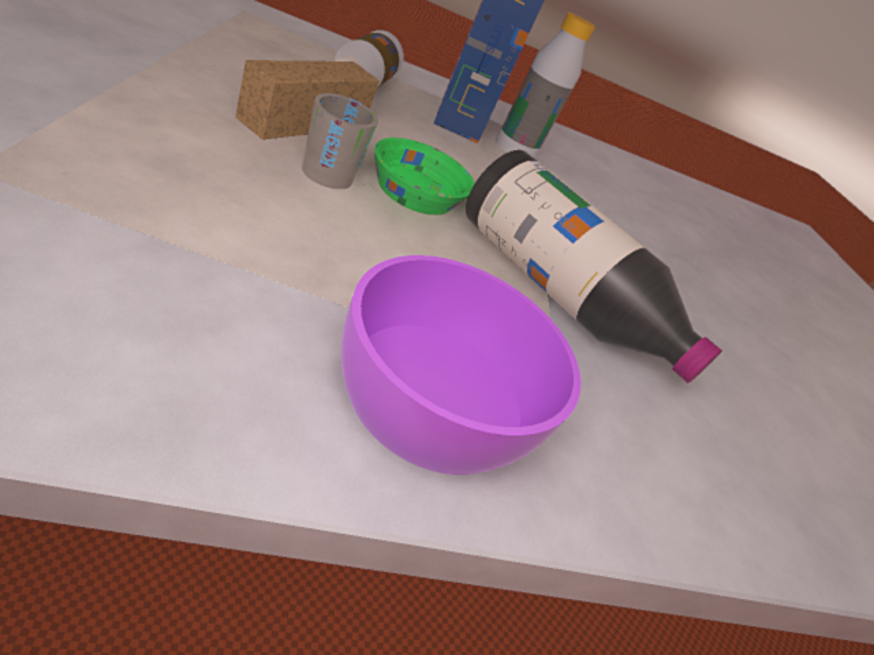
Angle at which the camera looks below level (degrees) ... 37
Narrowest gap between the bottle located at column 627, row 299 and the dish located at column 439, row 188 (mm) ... 6
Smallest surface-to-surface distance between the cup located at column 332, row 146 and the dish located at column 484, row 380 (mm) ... 132
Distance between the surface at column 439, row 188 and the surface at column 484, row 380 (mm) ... 216
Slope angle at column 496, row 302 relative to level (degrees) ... 86
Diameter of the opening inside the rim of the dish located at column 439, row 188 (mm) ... 78
